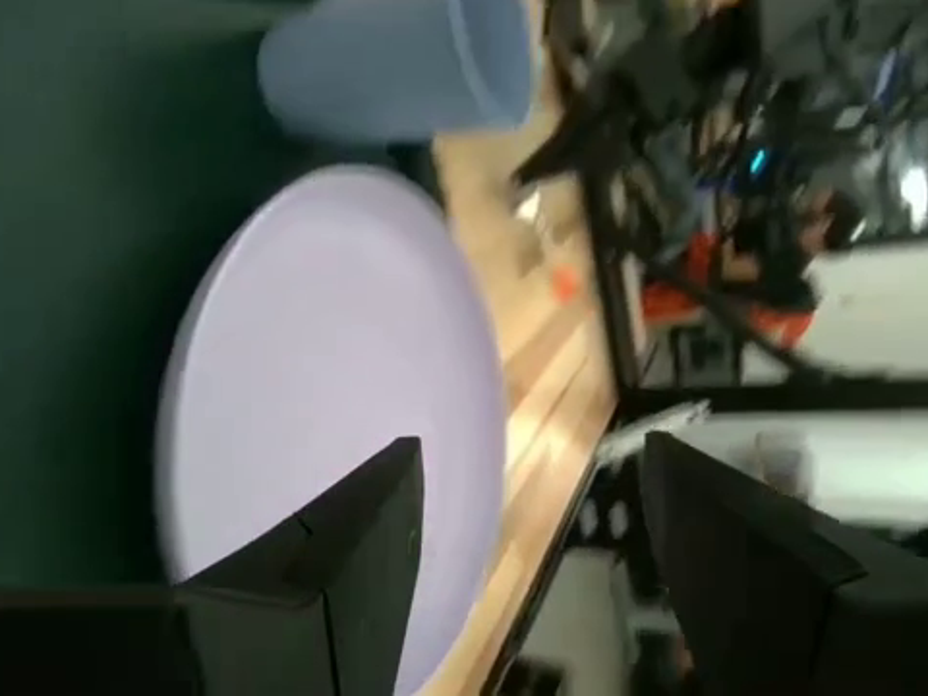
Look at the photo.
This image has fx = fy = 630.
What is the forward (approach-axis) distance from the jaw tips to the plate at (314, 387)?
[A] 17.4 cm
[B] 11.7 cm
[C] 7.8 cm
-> A
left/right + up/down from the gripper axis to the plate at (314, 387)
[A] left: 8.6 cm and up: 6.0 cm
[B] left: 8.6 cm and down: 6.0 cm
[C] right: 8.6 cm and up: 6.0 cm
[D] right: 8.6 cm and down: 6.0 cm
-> B
